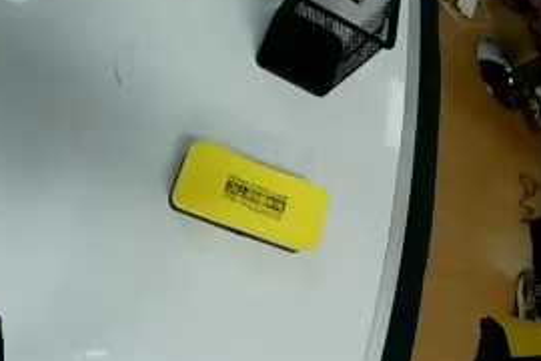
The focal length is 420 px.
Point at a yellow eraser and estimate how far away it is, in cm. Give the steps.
Position in the image: (223, 189)
Edges: (182, 170), (321, 226)
Apparent size = √((321 - 182)² + (226 - 170)²) = 150 px
Physical size ≈ 10.9 cm
Depth = focal length · physical size / apparent size = 420 · 10.9 / 150 = 30.5 cm
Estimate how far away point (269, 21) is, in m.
0.381
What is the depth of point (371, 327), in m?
0.312
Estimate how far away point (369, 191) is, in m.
0.355
